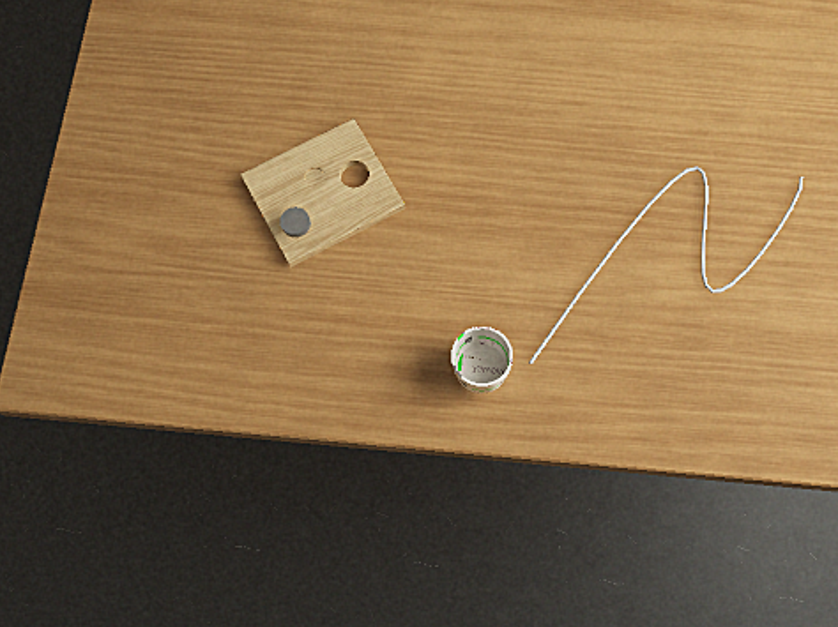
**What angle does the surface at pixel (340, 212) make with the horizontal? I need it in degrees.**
0°.

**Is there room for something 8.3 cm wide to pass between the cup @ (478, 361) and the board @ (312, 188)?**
Yep.

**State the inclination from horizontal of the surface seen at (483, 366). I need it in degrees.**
0°.

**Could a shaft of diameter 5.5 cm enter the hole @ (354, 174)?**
Nope.

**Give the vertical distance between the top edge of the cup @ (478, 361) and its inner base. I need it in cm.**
4.1 cm.

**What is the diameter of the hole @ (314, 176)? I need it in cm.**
2.0 cm.

